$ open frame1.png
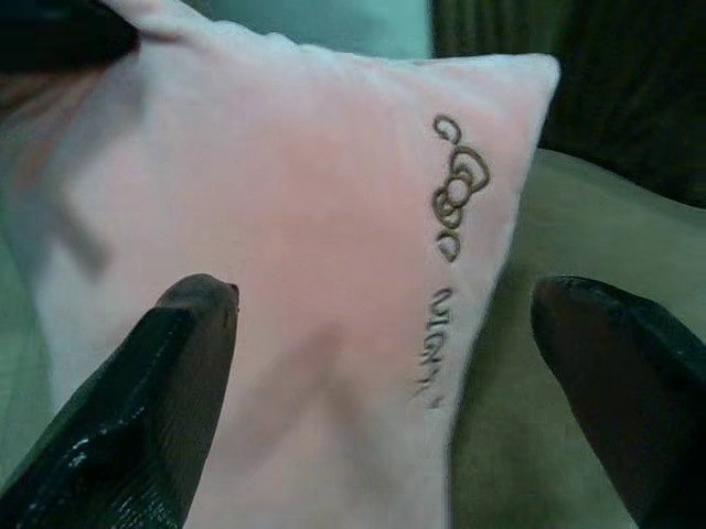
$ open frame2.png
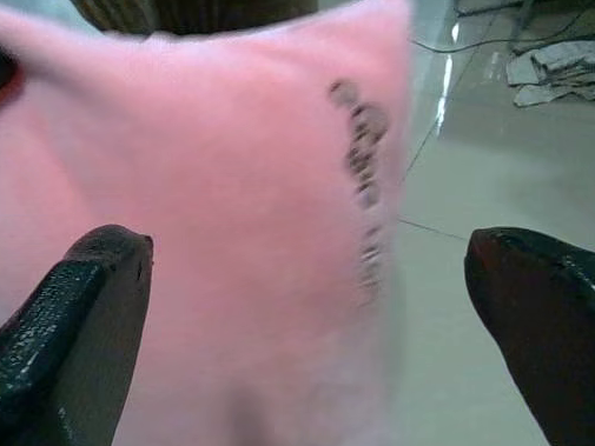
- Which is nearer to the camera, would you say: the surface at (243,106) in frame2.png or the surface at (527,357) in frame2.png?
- the surface at (527,357) in frame2.png
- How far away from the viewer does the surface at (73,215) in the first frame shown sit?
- roughly 173 millimetres
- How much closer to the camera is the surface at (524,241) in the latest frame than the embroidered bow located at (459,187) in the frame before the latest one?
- 108 millimetres
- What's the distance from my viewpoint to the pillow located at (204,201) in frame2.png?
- roughly 193 millimetres
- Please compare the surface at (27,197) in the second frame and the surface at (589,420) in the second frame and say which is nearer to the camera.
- the surface at (589,420) in the second frame
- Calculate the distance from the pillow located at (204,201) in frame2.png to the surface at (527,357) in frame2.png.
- roughly 137 millimetres
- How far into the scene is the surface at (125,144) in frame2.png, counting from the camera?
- roughly 175 millimetres
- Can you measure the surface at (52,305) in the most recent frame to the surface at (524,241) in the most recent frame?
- roughly 80 millimetres
